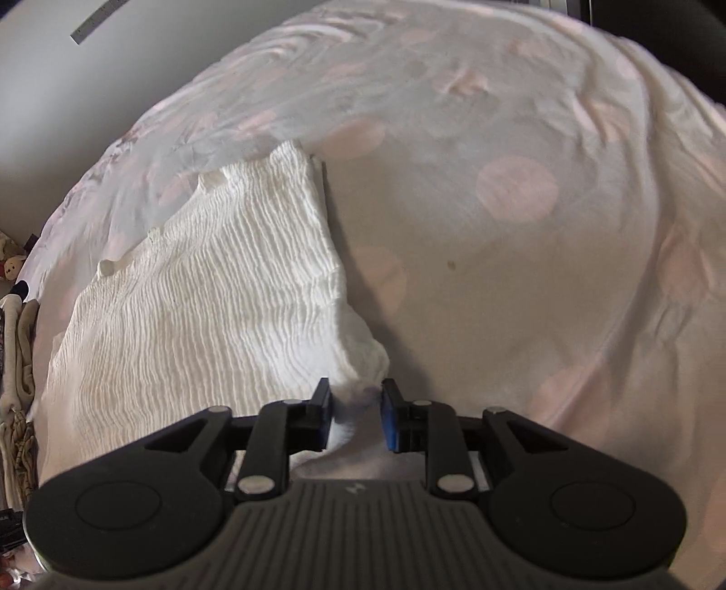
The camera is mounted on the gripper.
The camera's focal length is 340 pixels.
Camera distance of pixel [401, 43]? Reply in plain English.
The scene depth at pixel [401, 43] is 412 millimetres.
Give the depth of pixel [234, 305] relative to the camera. Reply in plain English.
The range from the camera to pixel [234, 305] is 267 millimetres.
Now determine: pixel [612, 256] or pixel [255, 174], which is farther from the camera? Reply in plain English.
Between pixel [612, 256] and pixel [255, 174], the object deeper in the scene is pixel [255, 174].
What distance separates pixel [319, 56] from the camera? Reply in plain English.
The camera is separated from pixel [319, 56] by 479 millimetres.
Estimate depth: pixel [627, 299]. Reply in plain English.
The depth of pixel [627, 299] is 169 millimetres.
Pixel [234, 397] is less than 100 millimetres from camera, true? Yes or no?
no
how far away is pixel [401, 43] from pixel [234, 397]
Reply in plain English.
In the real scene, pixel [234, 397] and pixel [401, 43] are separated by 534 millimetres, point to point.
